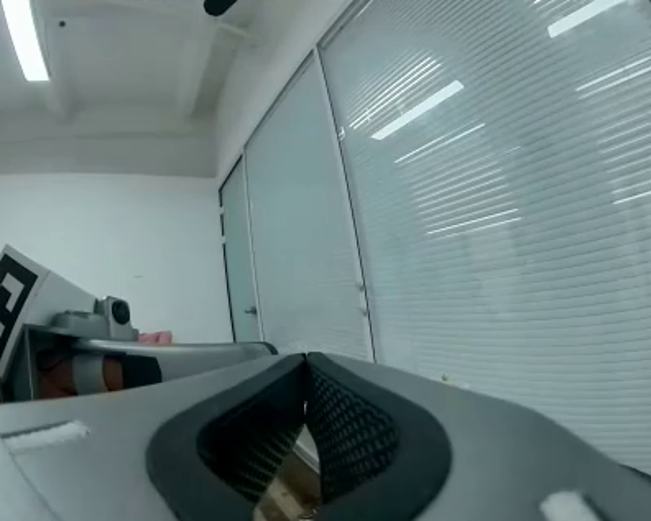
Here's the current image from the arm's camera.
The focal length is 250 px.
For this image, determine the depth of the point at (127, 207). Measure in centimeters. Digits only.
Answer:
226.5
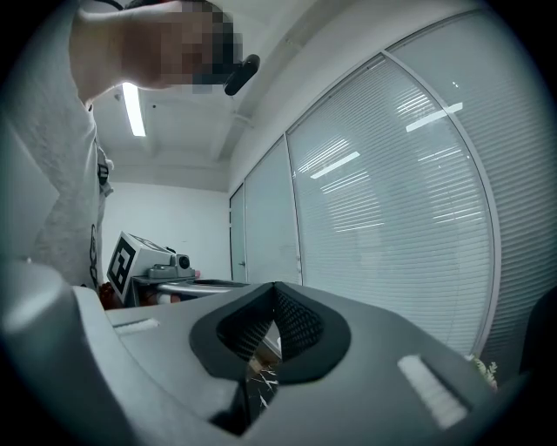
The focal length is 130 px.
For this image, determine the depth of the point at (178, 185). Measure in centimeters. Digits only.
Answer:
249.1
